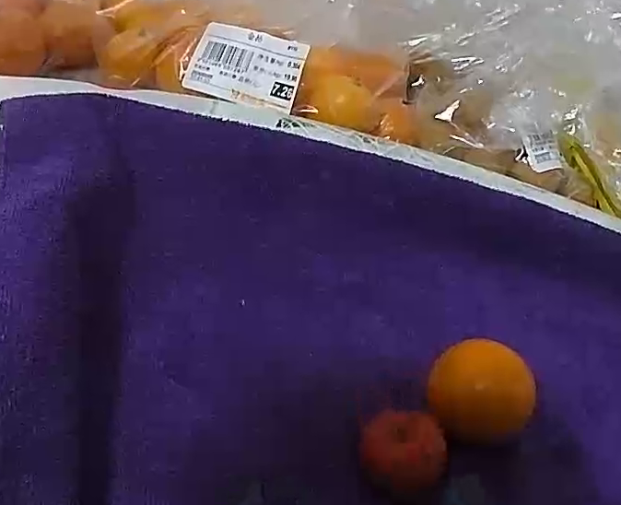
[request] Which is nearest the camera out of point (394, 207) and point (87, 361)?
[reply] Point (87, 361) is closest.
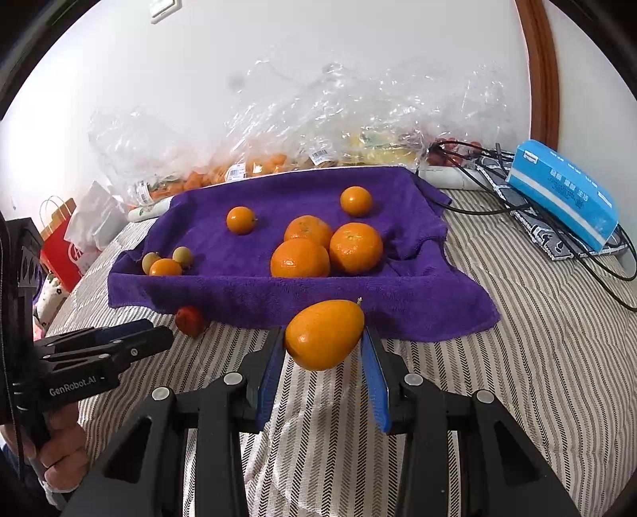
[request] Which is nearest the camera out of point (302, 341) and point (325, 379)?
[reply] Point (302, 341) is closest.
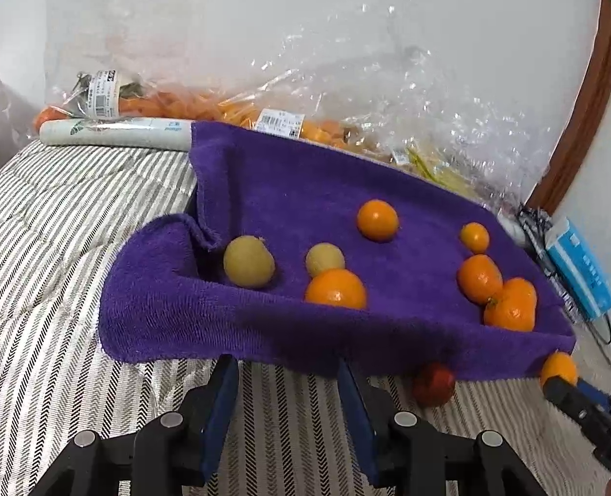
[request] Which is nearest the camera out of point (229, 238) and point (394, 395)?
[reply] Point (394, 395) is closest.
